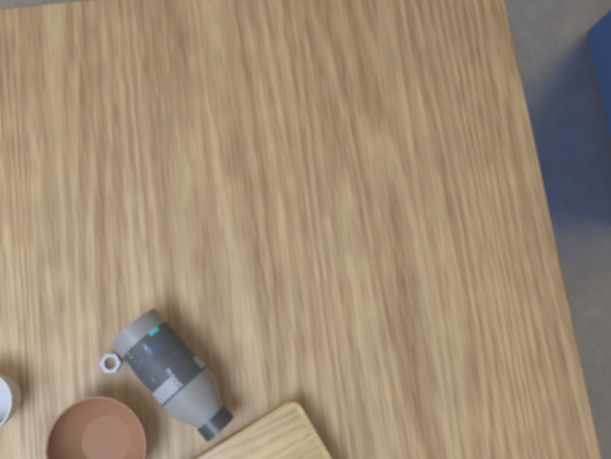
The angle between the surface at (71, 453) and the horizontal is 46°.
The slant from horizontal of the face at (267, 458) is 0°.
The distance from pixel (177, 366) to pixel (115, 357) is 7.1 cm.
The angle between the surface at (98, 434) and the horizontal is 0°.
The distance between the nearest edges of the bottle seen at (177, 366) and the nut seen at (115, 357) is 1.0 cm.
